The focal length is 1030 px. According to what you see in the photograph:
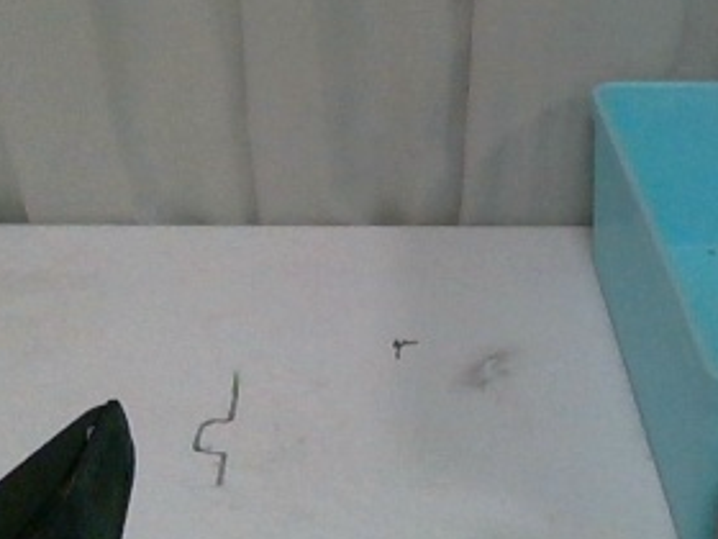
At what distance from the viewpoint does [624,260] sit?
472 millimetres

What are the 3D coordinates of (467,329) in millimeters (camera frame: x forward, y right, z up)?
(526, 56, -30)

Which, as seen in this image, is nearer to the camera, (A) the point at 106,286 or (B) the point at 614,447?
(B) the point at 614,447

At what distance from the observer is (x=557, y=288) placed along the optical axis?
0.551m

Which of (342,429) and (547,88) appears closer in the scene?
(342,429)

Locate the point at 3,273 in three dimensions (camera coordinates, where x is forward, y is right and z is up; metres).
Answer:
(0.583, -0.195, -0.001)

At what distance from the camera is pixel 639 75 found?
532 millimetres

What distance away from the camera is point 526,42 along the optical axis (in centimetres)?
51.6

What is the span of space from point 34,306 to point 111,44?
0.144 meters

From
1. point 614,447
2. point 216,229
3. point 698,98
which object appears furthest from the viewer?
point 216,229

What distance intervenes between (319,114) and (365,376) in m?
0.148

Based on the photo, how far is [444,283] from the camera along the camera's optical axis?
55.7 centimetres

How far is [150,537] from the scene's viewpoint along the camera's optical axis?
427 millimetres

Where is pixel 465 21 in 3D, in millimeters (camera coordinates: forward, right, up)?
(519, 55, 128)

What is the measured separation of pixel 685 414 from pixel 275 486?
0.175 metres

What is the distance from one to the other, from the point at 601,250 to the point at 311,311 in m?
0.156

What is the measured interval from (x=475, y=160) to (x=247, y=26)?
14.7 centimetres

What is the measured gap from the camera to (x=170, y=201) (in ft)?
1.988

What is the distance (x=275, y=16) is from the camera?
20.22 inches

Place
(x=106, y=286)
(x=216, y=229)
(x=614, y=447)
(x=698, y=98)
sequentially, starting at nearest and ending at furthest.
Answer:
(x=614, y=447) → (x=698, y=98) → (x=106, y=286) → (x=216, y=229)

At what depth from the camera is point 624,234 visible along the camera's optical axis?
0.467m

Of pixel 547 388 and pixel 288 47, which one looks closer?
pixel 547 388

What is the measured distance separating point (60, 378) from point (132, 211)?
0.133m
